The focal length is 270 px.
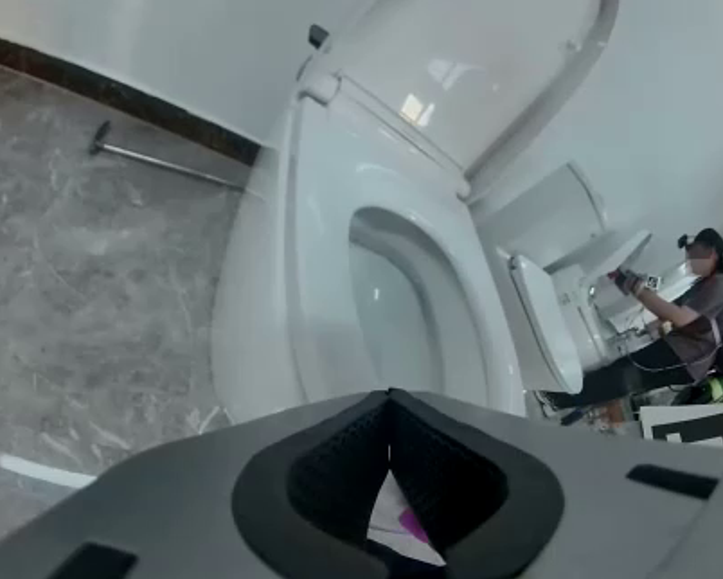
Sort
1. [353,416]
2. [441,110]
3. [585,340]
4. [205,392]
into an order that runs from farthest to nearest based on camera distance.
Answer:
[585,340] > [205,392] > [441,110] > [353,416]

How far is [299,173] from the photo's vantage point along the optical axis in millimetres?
253

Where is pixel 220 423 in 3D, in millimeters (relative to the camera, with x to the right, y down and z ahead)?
(-285, 276, 507)

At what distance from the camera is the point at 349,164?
12.46 inches

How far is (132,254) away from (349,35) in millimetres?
613

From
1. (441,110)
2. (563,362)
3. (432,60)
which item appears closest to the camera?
(432,60)

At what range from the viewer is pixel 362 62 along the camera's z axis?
0.32m

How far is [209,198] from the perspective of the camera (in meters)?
0.70

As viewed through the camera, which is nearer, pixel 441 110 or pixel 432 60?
pixel 432 60

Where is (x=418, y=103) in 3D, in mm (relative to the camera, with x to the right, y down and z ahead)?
(93, -314, 390)

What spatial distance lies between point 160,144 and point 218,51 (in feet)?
1.07

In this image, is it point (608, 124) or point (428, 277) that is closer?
point (428, 277)

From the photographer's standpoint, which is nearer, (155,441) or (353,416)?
(353,416)

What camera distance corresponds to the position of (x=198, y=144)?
744 millimetres

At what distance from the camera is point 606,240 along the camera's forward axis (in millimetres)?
1433

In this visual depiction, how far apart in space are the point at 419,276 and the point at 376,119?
291 mm

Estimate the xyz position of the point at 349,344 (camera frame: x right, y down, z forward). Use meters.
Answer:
(-0.009, 0.044, 0.218)

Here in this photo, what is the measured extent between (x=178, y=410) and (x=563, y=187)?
1.11 meters

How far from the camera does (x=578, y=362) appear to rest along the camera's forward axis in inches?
31.39

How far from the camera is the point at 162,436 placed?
0.43 meters

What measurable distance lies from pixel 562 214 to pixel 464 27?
605 mm

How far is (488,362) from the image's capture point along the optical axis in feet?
1.20

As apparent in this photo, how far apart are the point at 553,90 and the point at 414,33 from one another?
310mm
